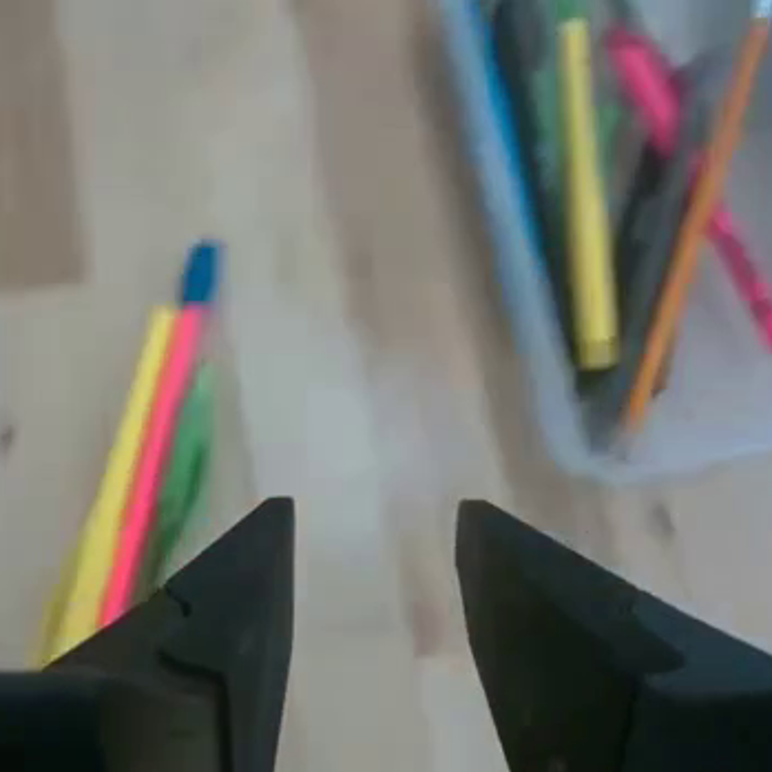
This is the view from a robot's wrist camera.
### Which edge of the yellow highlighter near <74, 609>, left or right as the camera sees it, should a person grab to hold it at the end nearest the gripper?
Right.

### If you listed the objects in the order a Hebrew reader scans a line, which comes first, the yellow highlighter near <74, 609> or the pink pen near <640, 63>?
The pink pen.

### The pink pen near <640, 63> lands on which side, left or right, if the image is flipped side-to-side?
Left.

